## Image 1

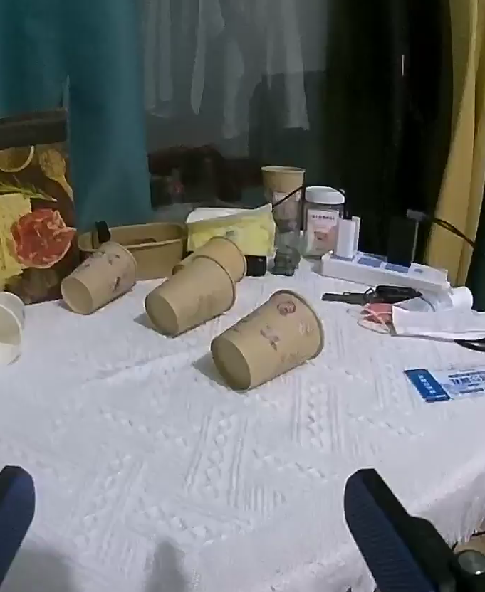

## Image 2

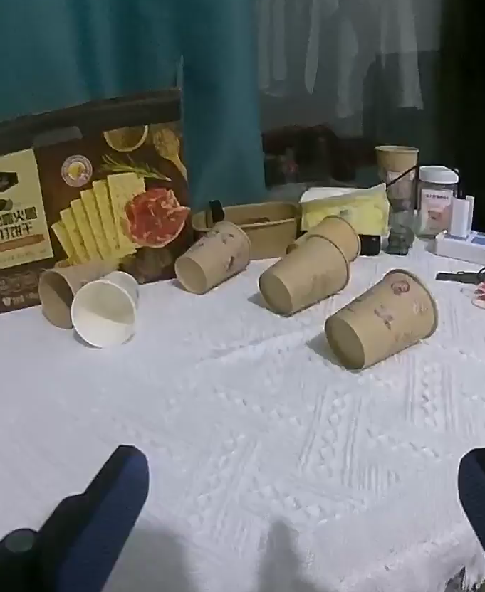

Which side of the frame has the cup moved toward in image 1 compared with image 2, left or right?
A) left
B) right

A)

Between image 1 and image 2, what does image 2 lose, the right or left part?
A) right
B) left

A)

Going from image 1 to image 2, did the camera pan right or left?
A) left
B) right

A)

